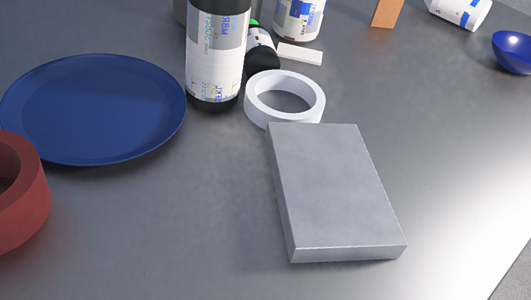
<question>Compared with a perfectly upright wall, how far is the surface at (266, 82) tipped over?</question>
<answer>0 deg</answer>
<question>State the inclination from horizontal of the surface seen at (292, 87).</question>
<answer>90 deg</answer>
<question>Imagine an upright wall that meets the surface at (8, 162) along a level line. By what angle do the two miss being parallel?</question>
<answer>0 deg</answer>
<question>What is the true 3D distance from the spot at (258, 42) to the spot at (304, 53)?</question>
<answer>4 in</answer>
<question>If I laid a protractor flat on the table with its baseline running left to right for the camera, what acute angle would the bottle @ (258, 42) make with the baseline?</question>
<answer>78 deg</answer>
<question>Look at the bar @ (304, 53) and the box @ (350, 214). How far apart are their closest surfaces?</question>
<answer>6 in</answer>
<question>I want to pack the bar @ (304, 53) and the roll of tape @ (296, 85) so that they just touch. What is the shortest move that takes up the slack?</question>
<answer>3 in</answer>
